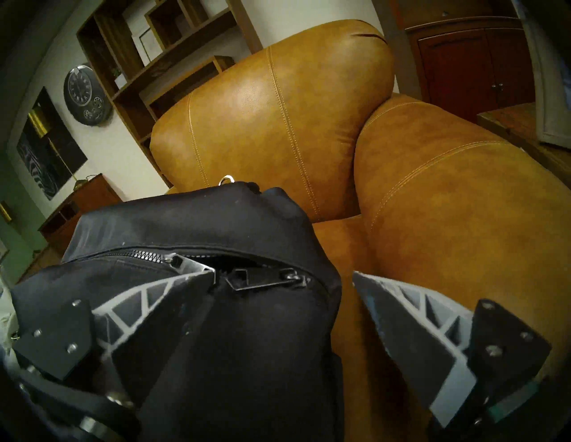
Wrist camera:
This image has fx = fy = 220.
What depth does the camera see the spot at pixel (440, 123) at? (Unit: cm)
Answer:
31.7 centimeters
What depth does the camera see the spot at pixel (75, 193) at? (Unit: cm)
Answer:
180.9 centimeters
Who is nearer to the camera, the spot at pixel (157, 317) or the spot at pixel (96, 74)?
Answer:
The spot at pixel (157, 317)
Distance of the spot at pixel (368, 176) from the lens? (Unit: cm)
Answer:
38.4 centimeters
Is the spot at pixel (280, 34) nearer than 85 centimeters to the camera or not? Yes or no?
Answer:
No
